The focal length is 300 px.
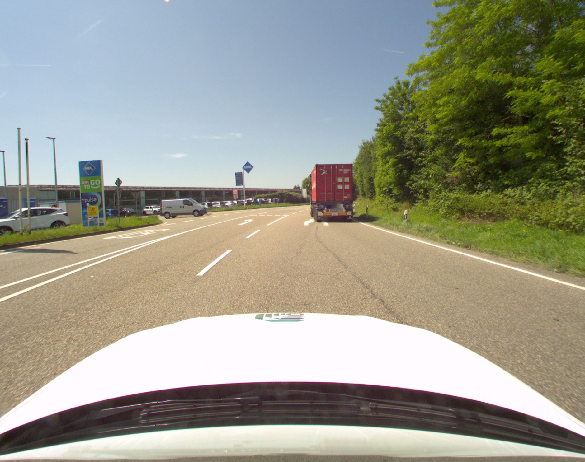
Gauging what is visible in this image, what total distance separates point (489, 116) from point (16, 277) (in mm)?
18543

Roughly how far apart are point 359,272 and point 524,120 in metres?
13.5

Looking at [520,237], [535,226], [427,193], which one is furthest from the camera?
[427,193]

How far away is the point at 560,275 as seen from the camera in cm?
627

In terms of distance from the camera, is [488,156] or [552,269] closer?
[552,269]

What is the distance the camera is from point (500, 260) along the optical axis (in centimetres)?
772

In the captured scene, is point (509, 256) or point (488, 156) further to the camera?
point (488, 156)

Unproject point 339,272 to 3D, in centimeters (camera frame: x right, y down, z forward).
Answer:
(97, 83, 657)

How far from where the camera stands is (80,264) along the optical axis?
23.5ft

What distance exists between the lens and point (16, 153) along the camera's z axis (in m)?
11.8

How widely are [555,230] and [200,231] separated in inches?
542

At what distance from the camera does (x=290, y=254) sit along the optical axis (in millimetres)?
8603

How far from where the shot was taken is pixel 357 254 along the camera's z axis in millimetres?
8423

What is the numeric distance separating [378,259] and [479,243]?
3.58m

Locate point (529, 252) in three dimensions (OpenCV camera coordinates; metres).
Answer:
(5.58, 0.47, 7.61)

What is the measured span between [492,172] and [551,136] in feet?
9.75

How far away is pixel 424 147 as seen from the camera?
64.6 feet

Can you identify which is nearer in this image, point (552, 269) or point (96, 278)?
point (96, 278)

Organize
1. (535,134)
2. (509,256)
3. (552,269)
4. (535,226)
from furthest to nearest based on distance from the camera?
1. (535,134)
2. (535,226)
3. (509,256)
4. (552,269)

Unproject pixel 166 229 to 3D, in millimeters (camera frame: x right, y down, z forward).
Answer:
(-6867, -91, 16043)

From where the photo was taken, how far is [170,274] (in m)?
6.19

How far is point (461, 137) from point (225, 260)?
45.9ft

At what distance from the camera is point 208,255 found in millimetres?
8420
